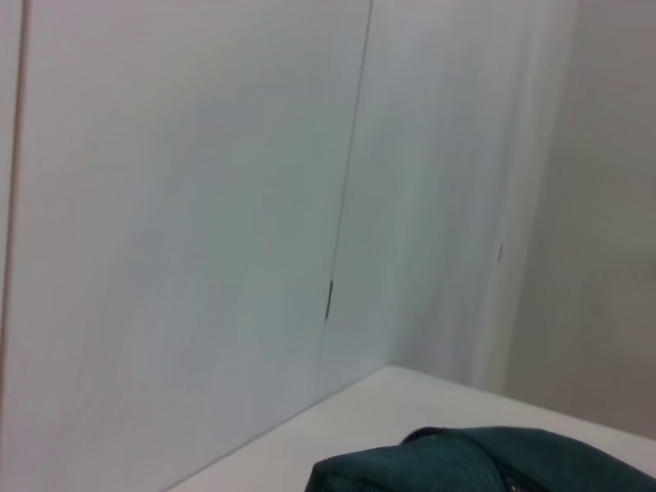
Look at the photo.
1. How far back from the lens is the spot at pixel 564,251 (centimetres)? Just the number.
161.4
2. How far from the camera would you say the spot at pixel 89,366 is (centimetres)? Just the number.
40.2
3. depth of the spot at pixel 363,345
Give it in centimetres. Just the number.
79.2
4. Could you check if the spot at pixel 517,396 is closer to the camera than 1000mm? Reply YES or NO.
NO.
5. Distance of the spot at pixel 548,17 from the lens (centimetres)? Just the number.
127.6
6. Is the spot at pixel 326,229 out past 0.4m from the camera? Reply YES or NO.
YES.
